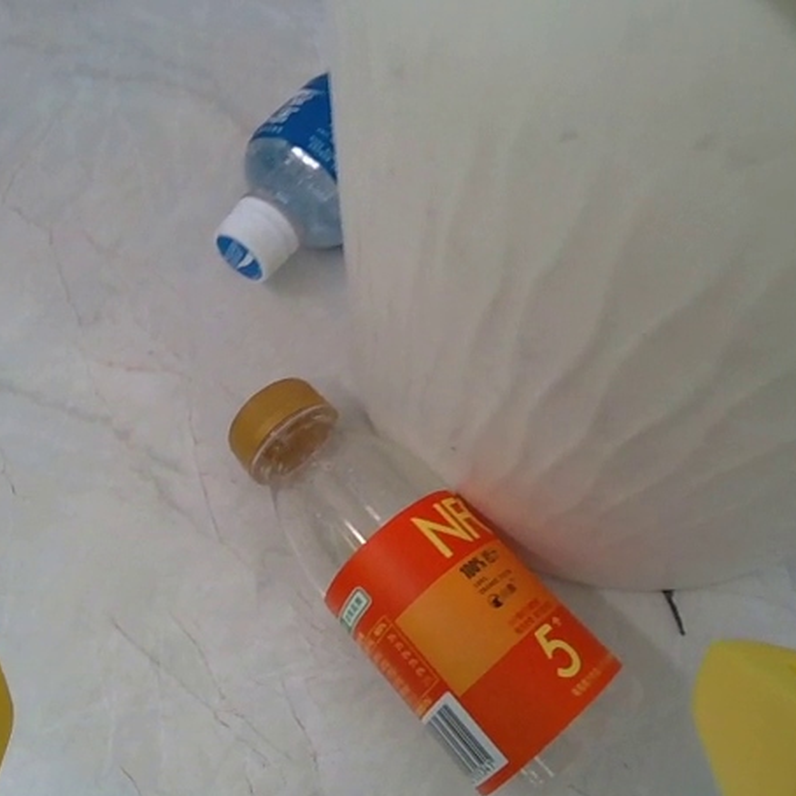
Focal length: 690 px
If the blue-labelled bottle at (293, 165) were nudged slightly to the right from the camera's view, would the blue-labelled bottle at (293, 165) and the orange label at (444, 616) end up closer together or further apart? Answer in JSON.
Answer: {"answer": "closer together"}
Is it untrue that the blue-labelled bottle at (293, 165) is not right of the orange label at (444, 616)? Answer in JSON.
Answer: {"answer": "no"}
